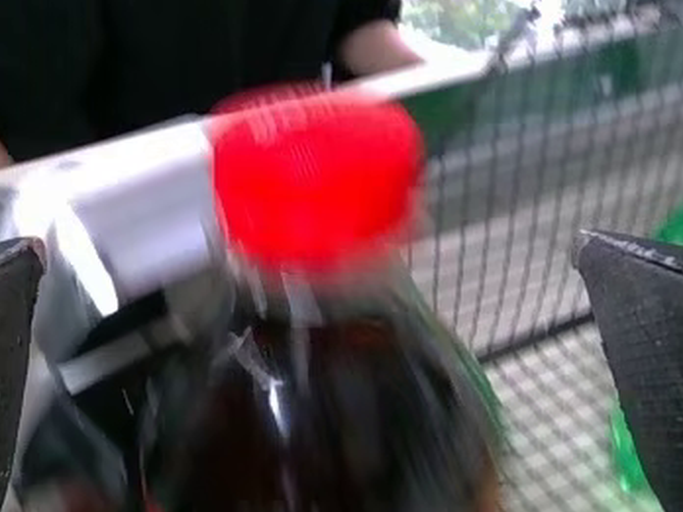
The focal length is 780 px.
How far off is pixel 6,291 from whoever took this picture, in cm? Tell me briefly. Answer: Pixel 6,291 sits 8.4 cm from the camera.
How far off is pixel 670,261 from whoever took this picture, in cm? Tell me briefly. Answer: Pixel 670,261 sits 8.8 cm from the camera.
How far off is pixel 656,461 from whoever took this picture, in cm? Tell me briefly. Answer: Pixel 656,461 sits 9.2 cm from the camera.
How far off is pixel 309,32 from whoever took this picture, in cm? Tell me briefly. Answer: Pixel 309,32 sits 86.1 cm from the camera.
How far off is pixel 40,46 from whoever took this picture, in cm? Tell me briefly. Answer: Pixel 40,46 sits 66.4 cm from the camera.
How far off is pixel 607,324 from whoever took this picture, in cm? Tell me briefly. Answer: Pixel 607,324 sits 10.1 cm from the camera.
